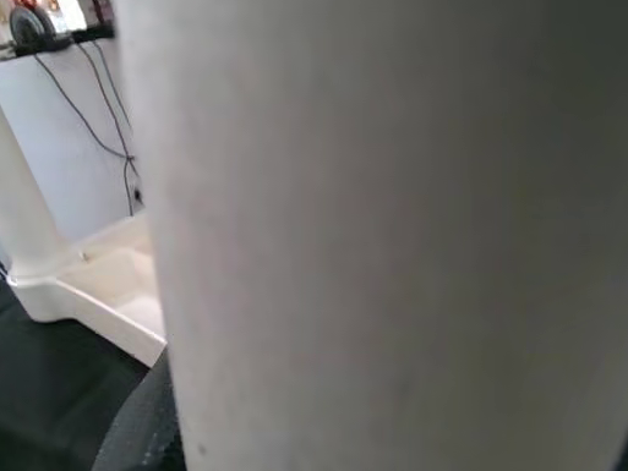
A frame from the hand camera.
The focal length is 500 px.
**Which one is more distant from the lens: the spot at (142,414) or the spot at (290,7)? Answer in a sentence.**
The spot at (142,414) is deeper.

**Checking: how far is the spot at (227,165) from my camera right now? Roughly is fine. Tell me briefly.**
50 mm.

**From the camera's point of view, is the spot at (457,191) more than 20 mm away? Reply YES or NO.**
YES

